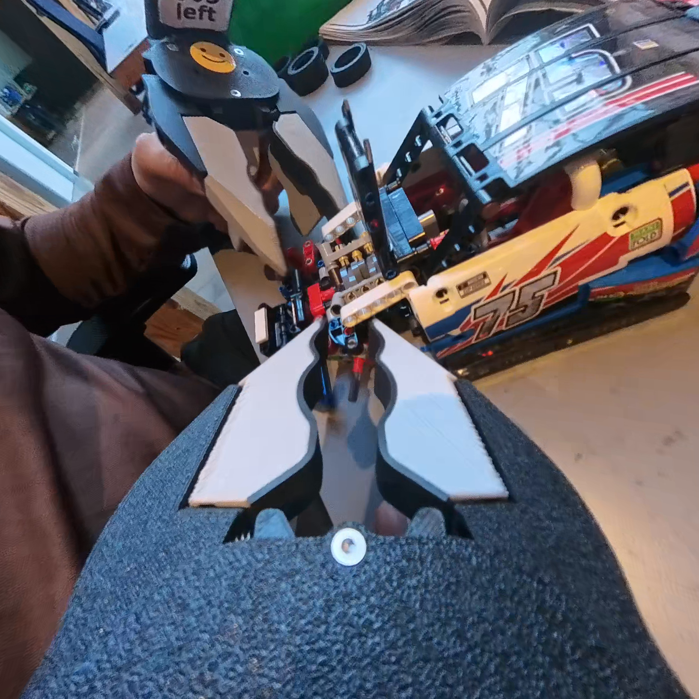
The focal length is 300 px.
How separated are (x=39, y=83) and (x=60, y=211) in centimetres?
711.3

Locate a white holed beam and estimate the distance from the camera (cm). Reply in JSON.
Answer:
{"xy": [381, 301], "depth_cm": 13.6}

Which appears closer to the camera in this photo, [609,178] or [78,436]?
[609,178]

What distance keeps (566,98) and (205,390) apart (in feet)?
1.01

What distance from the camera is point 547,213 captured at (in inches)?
4.44

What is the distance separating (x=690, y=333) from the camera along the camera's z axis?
119mm

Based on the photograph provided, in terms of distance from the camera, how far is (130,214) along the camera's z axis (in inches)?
11.16

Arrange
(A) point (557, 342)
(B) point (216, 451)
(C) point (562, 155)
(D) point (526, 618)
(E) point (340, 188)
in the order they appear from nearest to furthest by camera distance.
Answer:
(D) point (526, 618) < (B) point (216, 451) < (C) point (562, 155) < (A) point (557, 342) < (E) point (340, 188)

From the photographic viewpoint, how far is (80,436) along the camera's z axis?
193mm

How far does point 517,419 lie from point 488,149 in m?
0.11

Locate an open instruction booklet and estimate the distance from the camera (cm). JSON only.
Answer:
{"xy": [420, 16], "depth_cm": 27.3}

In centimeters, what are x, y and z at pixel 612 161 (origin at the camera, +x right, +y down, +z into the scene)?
(9.2, -6.6, 10.7)

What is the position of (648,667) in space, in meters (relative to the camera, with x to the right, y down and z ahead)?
(0.042, 0.045, 0.042)

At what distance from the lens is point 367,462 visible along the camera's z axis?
155 mm

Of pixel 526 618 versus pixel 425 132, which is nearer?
pixel 526 618

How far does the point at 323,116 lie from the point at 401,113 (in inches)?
3.92

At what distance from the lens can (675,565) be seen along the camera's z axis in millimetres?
97

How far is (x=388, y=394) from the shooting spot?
4.04 inches

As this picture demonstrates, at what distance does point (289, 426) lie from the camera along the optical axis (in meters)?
0.08

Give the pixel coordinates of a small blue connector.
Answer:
(338, 333)
